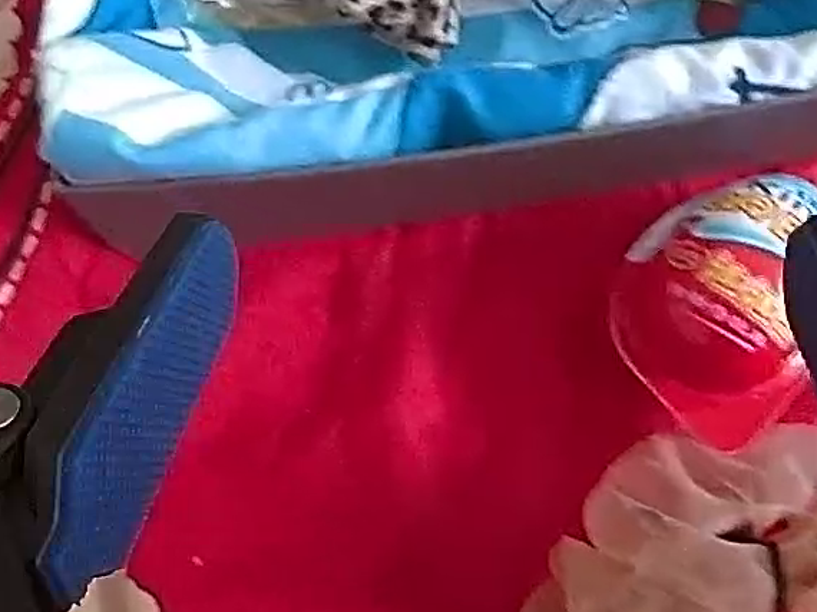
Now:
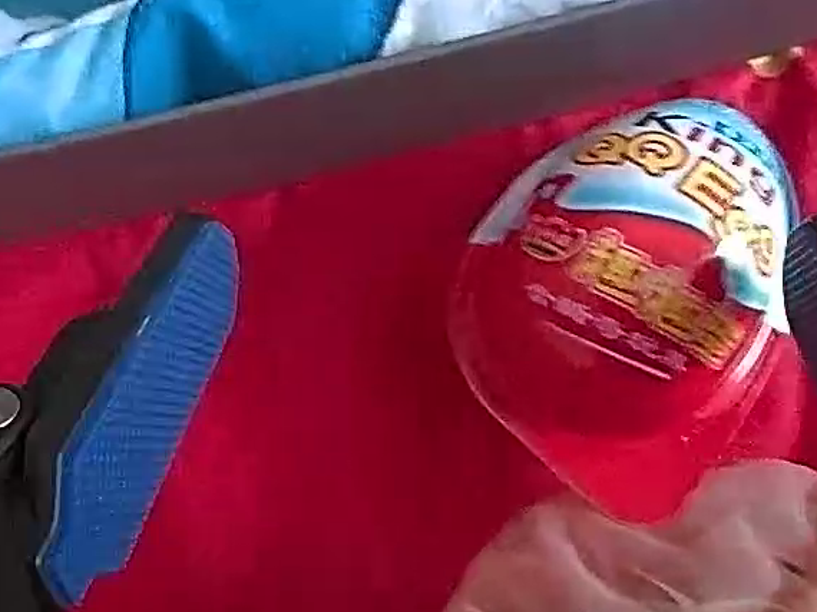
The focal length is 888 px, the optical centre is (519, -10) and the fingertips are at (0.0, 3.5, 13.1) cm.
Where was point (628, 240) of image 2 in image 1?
[736, 258]
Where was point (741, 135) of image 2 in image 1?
[815, 201]
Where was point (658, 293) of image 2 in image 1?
[752, 293]
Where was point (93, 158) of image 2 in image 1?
[366, 181]
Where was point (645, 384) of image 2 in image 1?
[738, 354]
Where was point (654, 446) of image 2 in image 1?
[740, 400]
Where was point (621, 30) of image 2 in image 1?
[741, 125]
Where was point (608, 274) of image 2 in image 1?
[722, 279]
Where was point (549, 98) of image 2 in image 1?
[687, 166]
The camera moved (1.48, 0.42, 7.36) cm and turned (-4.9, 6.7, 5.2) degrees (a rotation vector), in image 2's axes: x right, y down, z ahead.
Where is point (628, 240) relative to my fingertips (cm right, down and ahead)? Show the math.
Same point in image 1: (736, 258)
Lens distortion: too large to triangulate
Depth by eye ≈ 12.2 cm
Right of the camera ≈ 1.5 cm
Down from the camera ≈ 3.6 cm
From the fingertips = (right, down, depth) - fingertips = (1.5, 3.6, 12.2) - (0.0, 3.5, 13.1) = (1.5, 0.1, -0.9) cm
Would the fingertips close on that exact spot? yes
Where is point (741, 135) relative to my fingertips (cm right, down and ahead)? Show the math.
Same point in image 1: (815, 201)
Lens distortion: too large to triangulate
Depth by eye ≈ 14.2 cm
Right of the camera ≈ 3.7 cm
Down from the camera ≈ 2.4 cm
From the fingertips = (right, down, depth) - fingertips = (3.7, 2.4, 14.2) - (0.0, 3.5, 13.1) = (3.7, -1.1, 1.1) cm
Would the fingertips close on that exact spot? maybe
